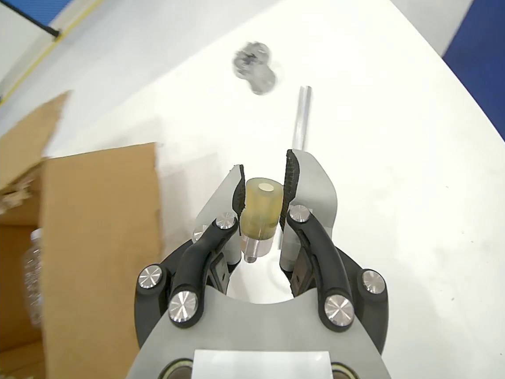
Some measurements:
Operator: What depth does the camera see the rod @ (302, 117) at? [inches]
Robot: About 11.4 inches from the camera.
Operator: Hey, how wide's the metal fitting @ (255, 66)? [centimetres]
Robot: 5.0 centimetres wide.
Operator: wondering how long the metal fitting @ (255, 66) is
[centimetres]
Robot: About 7.0 centimetres.
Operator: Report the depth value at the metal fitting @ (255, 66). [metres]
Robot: Close to 0.289 metres.
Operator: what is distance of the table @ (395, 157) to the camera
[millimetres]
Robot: Somewhere near 250 millimetres.
